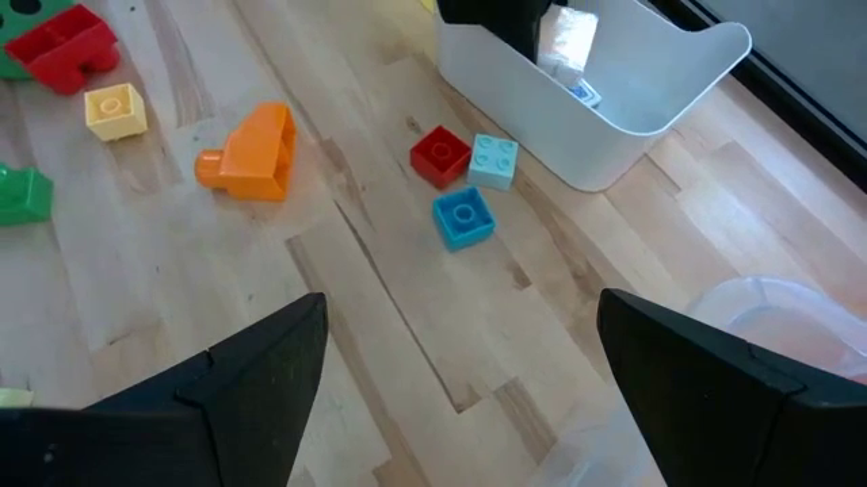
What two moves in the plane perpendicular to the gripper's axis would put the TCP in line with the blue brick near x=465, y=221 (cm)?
It's 1.1 cm to the right and 3.3 cm down in the gripper's frame.
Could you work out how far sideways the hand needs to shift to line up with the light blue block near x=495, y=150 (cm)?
From here, 3.4 cm to the right.
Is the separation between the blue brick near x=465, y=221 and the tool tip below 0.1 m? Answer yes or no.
No
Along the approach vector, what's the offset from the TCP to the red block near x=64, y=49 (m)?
0.250 m or so.
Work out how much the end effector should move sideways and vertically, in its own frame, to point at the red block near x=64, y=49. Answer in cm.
The alignment correction needed for the red block near x=64, y=49 in gripper coordinates is 27.8 cm to the left and 7.5 cm up.
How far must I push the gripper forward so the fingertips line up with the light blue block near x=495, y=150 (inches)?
8.8 in in the pointing direction.
